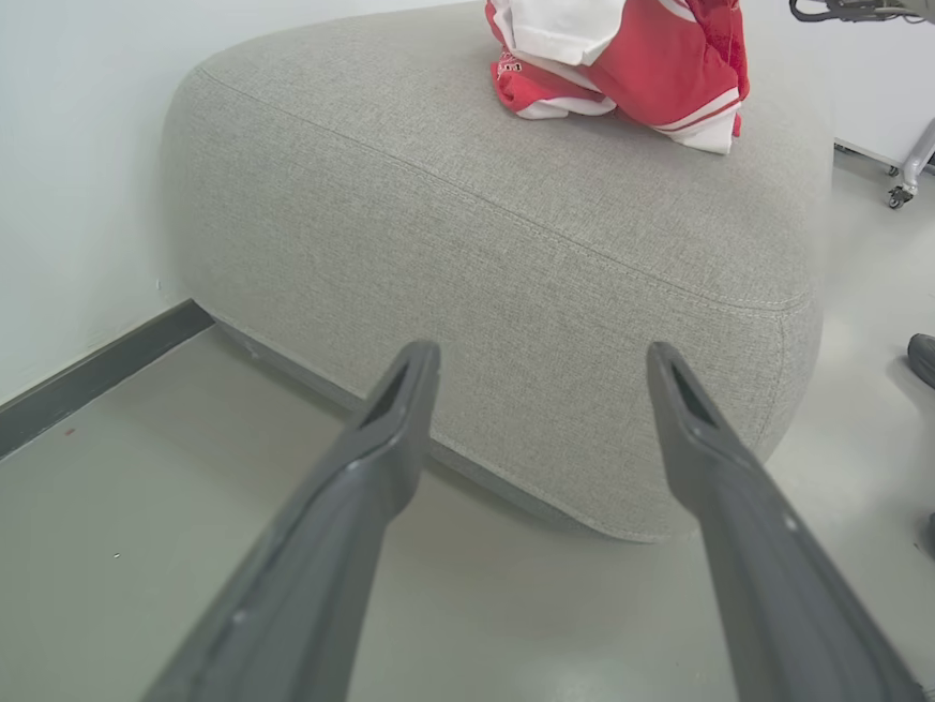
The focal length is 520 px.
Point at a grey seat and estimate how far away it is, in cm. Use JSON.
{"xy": [491, 210], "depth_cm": 34.7}
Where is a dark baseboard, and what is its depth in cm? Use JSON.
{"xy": [10, 424], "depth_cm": 44.9}
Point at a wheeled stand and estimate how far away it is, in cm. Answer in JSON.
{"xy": [926, 147], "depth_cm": 145.1}
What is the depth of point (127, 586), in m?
0.41
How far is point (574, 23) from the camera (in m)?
0.34
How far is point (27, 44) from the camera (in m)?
0.35
